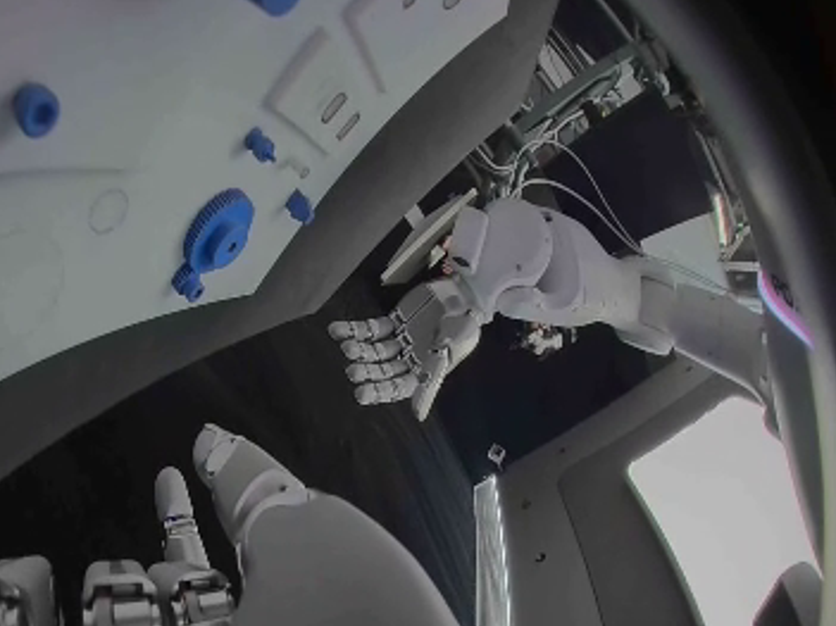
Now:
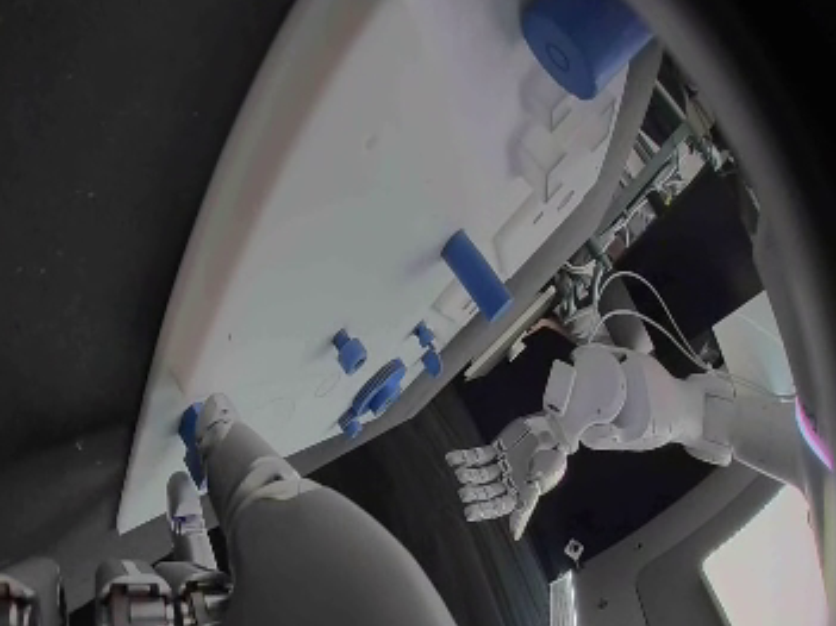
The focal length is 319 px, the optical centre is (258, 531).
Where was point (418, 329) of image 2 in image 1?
[251, 139]
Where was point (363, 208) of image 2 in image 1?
out of view
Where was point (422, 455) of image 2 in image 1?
[335, 362]
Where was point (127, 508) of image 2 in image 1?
out of view
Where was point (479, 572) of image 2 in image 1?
[400, 476]
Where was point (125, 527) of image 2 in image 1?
out of view
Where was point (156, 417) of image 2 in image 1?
out of view
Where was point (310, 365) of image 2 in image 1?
[10, 158]
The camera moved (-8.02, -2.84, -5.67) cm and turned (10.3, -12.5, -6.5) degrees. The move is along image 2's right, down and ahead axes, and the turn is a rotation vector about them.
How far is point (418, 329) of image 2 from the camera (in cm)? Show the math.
In image 1: (251, 139)
Lens distortion: too large to triangulate
Depth by eye ≈ 22.1 cm
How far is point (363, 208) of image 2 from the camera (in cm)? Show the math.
In image 1: out of view, so can't triangulate
Depth by eye ≈ 7.6 cm
